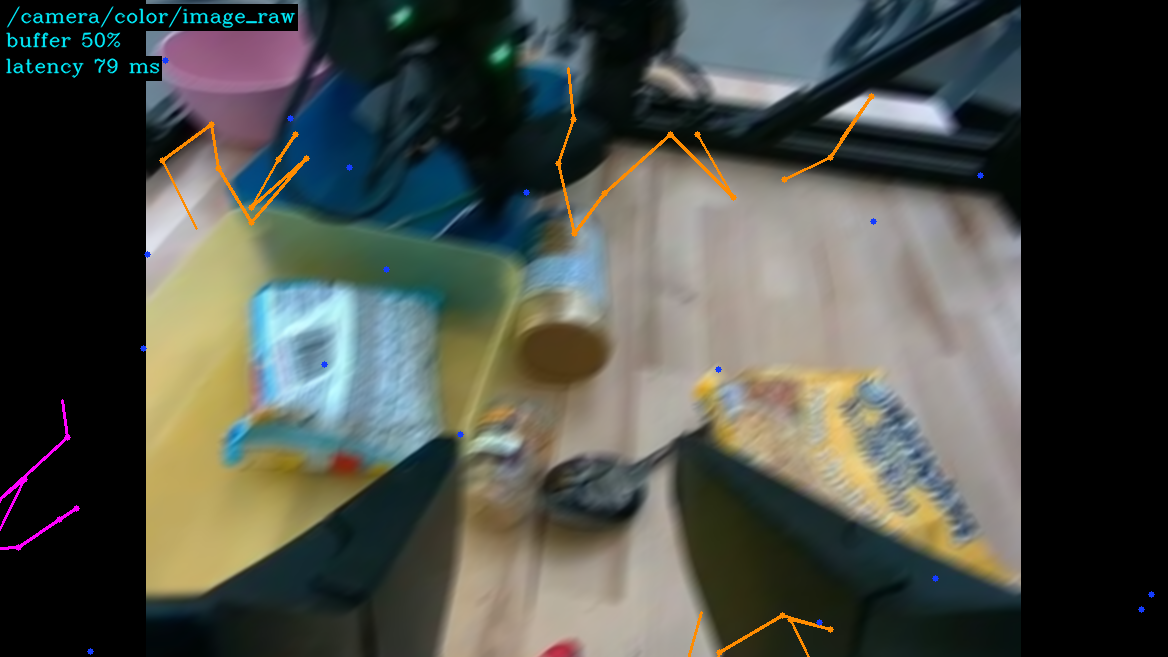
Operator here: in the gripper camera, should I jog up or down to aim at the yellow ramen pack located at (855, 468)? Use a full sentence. In this camera frame, the fingers aim at the yellow ramen pack located at (855, 468) once they move down.
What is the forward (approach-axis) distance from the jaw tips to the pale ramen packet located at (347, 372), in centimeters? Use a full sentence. Only counting the approach direction, the pale ramen packet located at (347, 372) is forward of the fingertip plane by 20.2 cm.
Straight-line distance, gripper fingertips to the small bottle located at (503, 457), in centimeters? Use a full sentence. From the fingertips, the distance to the small bottle located at (503, 457) comes to 20.9 cm.
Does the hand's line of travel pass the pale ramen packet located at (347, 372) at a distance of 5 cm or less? No
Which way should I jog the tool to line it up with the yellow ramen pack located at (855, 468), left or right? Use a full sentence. The lateral correction needed for the yellow ramen pack located at (855, 468) is to the right.
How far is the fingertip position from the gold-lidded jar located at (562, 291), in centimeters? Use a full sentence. The gold-lidded jar located at (562, 291) sits 26.7 cm from the gripper's fingertips.
